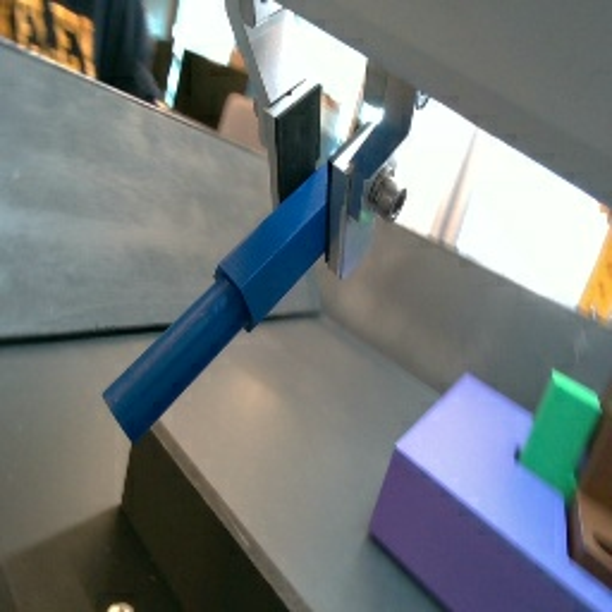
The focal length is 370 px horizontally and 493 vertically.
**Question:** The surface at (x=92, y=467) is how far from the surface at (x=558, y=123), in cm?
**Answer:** about 23.6 centimetres

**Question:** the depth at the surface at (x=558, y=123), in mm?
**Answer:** about 58 millimetres

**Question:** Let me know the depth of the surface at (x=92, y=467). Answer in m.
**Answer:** about 0.209 metres

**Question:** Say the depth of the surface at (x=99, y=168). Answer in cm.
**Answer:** about 35.7 centimetres

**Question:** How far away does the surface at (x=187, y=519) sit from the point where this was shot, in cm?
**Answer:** about 15.7 centimetres

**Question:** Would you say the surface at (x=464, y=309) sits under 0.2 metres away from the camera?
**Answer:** no

